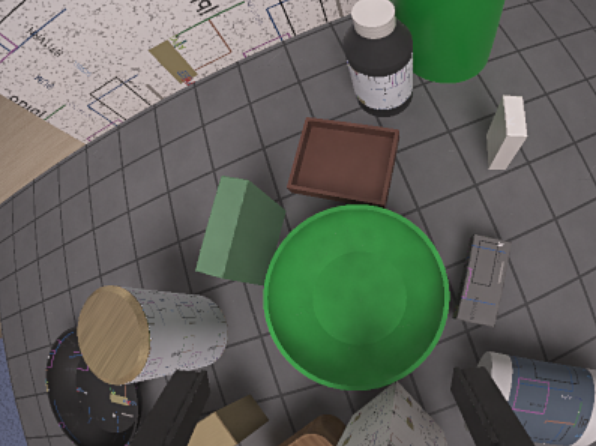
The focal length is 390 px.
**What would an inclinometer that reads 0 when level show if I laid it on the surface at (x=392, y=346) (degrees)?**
36 degrees

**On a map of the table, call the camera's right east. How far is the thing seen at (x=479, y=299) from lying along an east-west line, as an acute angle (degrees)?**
74 degrees

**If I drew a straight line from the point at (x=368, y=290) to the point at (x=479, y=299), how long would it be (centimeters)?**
8.8 centimeters

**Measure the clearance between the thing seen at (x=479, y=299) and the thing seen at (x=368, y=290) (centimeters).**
1.1 centimeters

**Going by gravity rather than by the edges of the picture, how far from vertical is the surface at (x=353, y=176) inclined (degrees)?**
90 degrees

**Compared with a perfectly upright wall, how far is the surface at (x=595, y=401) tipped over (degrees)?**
70 degrees

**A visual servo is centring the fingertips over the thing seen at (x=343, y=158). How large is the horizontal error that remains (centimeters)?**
14.9 centimeters

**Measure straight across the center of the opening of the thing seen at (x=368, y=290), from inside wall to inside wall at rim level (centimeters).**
13.0 centimeters

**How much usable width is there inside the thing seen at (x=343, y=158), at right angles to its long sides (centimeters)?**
6.1 centimeters

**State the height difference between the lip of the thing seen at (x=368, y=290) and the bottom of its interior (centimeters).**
3.4 centimeters

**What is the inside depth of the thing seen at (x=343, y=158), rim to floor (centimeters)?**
1.3 centimeters

